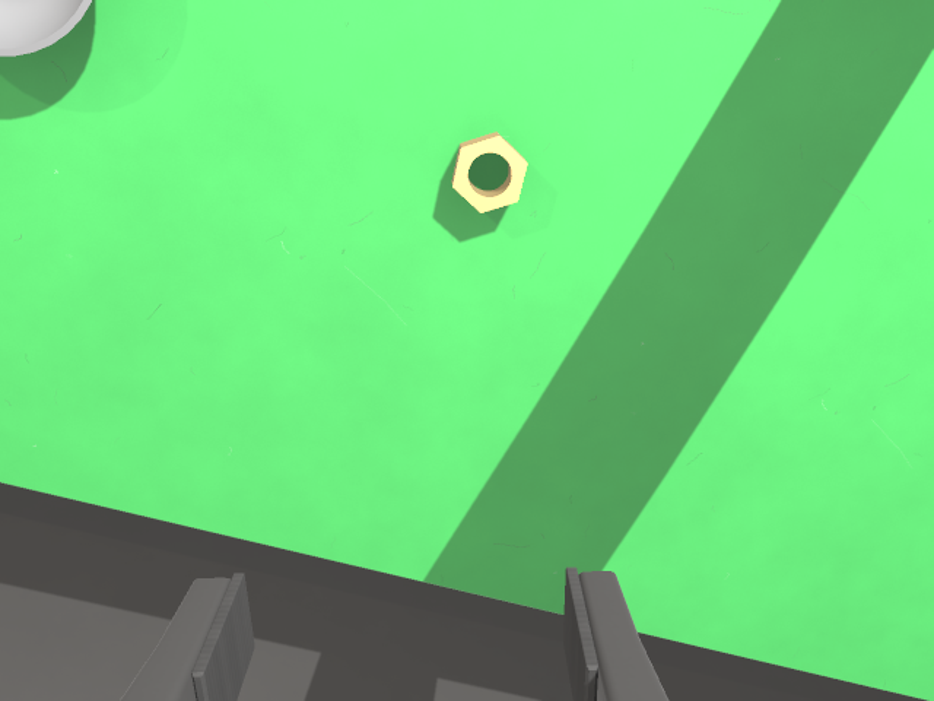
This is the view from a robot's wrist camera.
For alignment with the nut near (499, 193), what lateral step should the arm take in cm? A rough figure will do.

Right 3 centimeters.

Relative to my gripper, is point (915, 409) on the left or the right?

Right.

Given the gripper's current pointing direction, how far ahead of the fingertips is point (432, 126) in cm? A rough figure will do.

28 centimeters.

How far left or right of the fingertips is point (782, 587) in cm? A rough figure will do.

Right 21 centimeters.

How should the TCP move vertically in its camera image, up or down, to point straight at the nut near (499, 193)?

Up.

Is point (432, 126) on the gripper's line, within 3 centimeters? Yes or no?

No.

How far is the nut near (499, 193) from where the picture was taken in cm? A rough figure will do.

37 centimeters.

